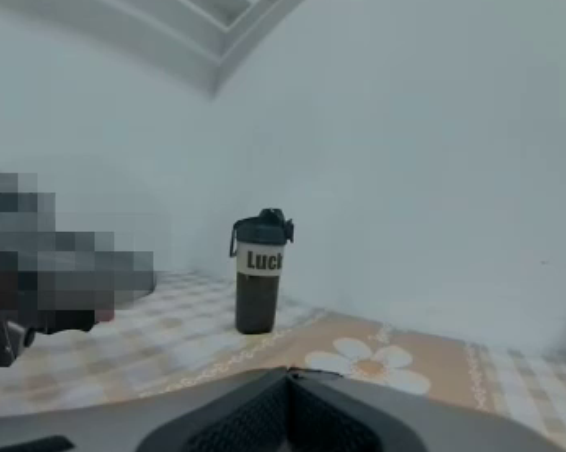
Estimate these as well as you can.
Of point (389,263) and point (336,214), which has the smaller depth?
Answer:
Point (389,263).
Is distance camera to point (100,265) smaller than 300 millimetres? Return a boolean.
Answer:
True
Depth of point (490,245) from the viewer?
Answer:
About 388 millimetres.
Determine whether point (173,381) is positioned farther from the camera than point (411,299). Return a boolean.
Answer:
False
